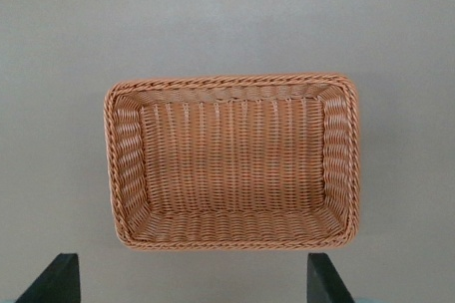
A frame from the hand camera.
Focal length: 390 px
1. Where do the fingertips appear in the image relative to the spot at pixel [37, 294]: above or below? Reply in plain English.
In the image, the fingertips are above the spot at pixel [37, 294].
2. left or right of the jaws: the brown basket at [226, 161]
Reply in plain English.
Hmm, right.
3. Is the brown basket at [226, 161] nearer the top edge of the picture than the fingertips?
Yes.
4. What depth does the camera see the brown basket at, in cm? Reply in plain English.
Around 58.6 centimetres.
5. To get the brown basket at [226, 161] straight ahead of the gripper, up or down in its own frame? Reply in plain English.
You'd move down.
